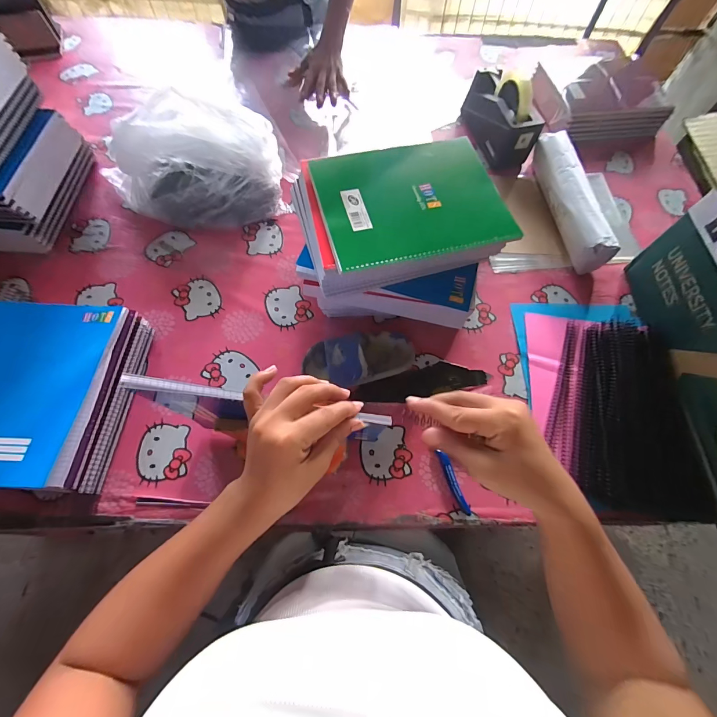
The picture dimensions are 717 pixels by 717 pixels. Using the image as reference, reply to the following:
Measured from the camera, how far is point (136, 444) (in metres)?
0.483

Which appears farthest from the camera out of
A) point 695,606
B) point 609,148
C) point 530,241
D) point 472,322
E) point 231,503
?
point 695,606

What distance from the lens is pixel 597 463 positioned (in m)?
0.470

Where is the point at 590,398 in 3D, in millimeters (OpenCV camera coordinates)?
(360, 62, 516)

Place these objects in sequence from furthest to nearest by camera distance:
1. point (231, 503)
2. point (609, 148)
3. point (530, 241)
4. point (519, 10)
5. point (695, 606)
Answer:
1. point (519, 10)
2. point (695, 606)
3. point (609, 148)
4. point (530, 241)
5. point (231, 503)

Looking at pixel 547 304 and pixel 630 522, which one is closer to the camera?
pixel 630 522

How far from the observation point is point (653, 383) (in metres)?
0.559

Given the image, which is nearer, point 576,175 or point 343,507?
point 343,507

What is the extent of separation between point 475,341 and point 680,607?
4.655 feet

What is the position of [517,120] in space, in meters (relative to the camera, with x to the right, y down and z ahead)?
(0.321, -0.479, 0.671)

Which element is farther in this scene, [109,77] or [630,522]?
[109,77]

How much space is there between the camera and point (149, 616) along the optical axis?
10.18 inches

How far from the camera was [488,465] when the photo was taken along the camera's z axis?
25.7cm

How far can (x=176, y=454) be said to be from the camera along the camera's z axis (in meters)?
0.480

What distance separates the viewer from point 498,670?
21.0 centimetres

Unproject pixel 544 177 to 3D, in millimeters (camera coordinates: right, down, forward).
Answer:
(376, -366, 674)

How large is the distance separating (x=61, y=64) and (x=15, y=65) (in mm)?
455

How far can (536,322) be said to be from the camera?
587 millimetres

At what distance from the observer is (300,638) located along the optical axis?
22.9cm

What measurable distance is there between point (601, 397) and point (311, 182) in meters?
0.538

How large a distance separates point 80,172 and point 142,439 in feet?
1.822

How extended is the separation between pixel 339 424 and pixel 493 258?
0.513 m

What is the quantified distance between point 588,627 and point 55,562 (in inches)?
63.36
